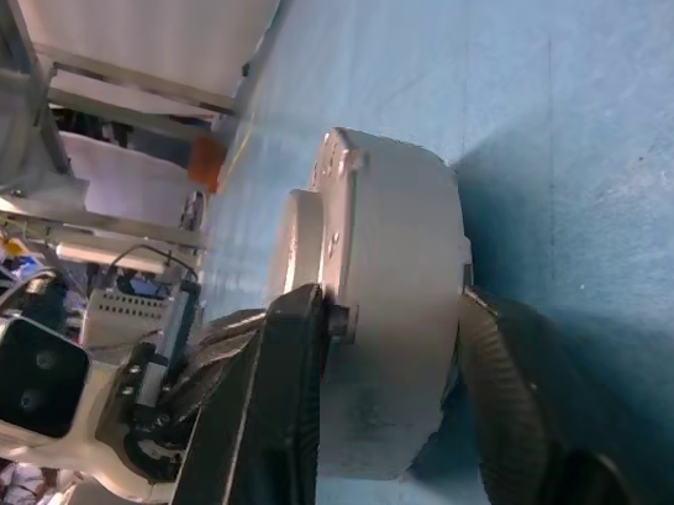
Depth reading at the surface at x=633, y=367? 77 mm from the camera.
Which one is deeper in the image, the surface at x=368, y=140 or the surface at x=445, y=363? The surface at x=368, y=140, by depth.
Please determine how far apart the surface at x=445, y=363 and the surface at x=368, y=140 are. About 54 mm.
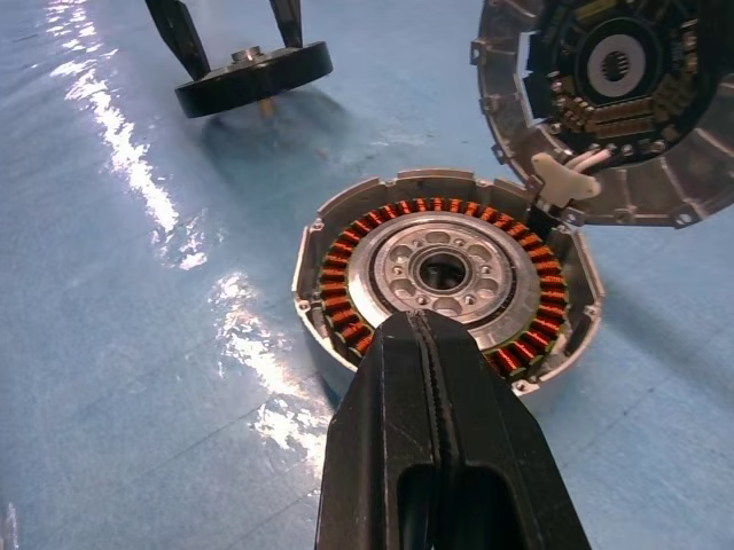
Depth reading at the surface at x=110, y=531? 131 mm from the camera.
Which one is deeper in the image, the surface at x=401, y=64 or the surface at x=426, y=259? The surface at x=401, y=64, by depth.
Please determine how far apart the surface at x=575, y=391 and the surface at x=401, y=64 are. About 242 mm.
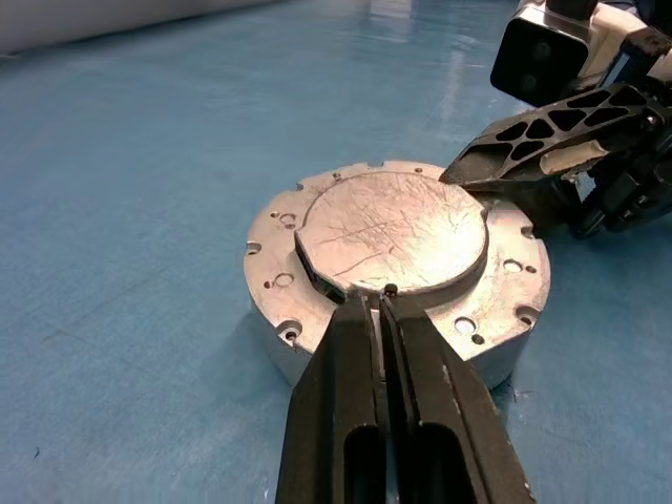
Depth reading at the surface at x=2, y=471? 106 mm from the camera.
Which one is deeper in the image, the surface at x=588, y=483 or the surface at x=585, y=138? The surface at x=585, y=138, by depth.
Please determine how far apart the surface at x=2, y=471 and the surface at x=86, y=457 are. About 20 mm.
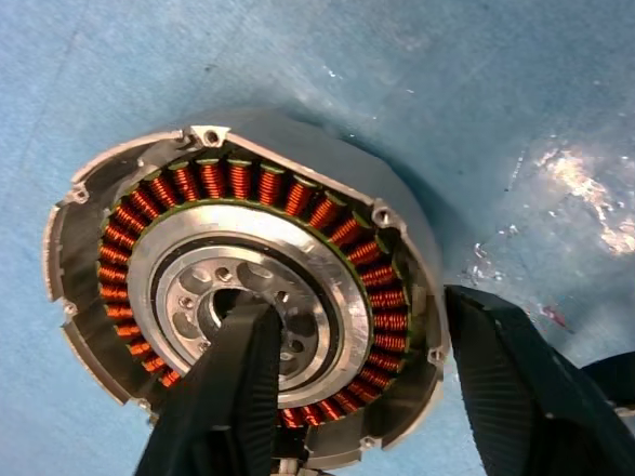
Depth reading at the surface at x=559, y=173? 94 mm from the camera.
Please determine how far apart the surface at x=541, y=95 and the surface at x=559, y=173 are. About 18 mm.
